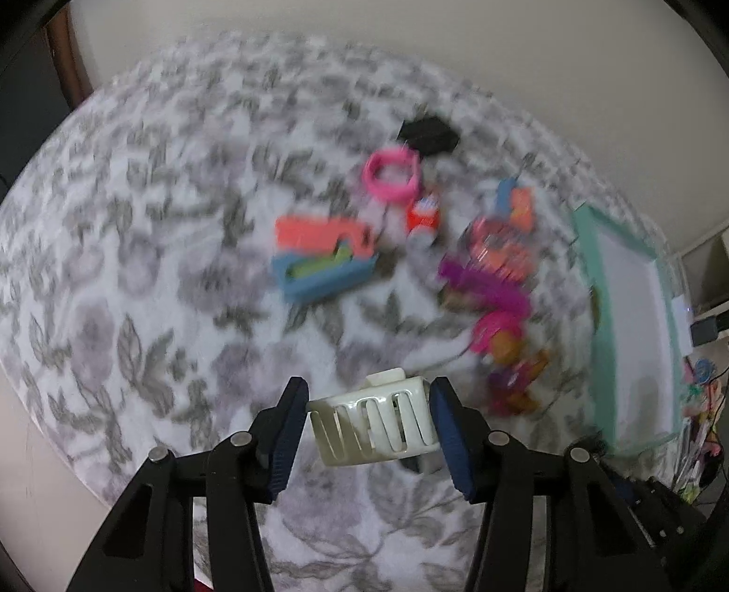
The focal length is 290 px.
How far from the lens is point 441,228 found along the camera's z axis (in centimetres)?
23.9

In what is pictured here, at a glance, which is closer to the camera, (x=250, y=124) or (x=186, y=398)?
(x=186, y=398)

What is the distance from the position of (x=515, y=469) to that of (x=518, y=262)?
19.3cm

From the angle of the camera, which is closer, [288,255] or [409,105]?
[288,255]

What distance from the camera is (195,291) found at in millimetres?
179

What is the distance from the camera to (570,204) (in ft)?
1.012

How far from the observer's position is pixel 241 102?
252 mm

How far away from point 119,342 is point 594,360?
43.2 centimetres

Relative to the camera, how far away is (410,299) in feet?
0.690

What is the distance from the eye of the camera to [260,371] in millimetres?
172

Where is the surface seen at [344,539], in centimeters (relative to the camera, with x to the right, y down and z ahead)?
(-1.4, 16.2, 14.2)

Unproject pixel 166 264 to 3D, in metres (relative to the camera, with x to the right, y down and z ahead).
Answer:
(-0.149, -0.026, 0.180)

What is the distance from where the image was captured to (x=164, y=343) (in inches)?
6.38

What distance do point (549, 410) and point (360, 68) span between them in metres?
0.469

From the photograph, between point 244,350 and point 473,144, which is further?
point 473,144

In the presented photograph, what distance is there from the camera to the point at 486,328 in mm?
191

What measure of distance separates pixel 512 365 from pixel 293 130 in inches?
11.15

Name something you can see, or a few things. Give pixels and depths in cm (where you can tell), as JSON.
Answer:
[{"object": "black block", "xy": [428, 133], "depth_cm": 24.6}, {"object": "purple tube", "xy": [485, 285], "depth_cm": 19.4}, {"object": "pink band", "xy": [391, 175]}, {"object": "floral blanket", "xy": [132, 269], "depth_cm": 17.2}, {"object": "cream slotted holder", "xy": [374, 426], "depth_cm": 10.5}, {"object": "small red bottle", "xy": [423, 217], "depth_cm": 21.6}]
